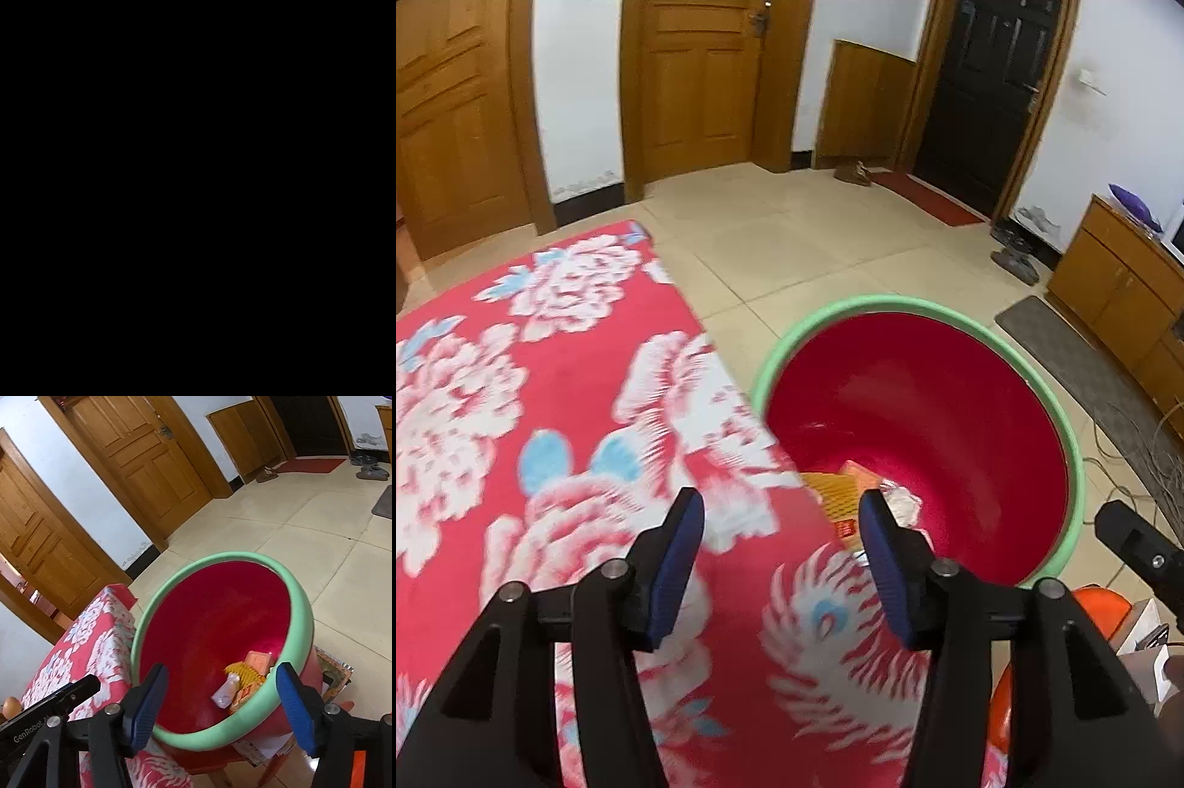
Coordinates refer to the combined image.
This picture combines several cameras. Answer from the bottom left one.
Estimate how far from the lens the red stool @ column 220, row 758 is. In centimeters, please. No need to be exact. 28 centimeters
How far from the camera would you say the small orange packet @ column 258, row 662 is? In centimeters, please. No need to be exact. 38 centimeters
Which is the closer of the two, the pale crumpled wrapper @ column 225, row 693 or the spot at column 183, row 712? the spot at column 183, row 712
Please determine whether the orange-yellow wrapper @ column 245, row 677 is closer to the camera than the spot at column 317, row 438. yep
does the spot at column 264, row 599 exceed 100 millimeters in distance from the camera yep
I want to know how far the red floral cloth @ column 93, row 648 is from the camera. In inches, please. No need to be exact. 13 inches
